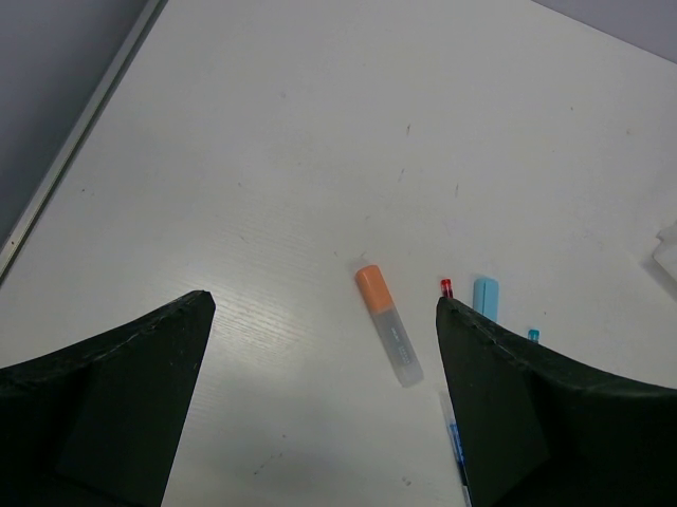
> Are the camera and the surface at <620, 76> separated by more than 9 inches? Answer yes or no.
Yes
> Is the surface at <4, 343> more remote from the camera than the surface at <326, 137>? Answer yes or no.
No
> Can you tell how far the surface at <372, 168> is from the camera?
17.2 inches
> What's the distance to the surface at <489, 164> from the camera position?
18.4 inches
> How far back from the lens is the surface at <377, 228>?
16.6 inches
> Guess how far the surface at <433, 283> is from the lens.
16.5 inches
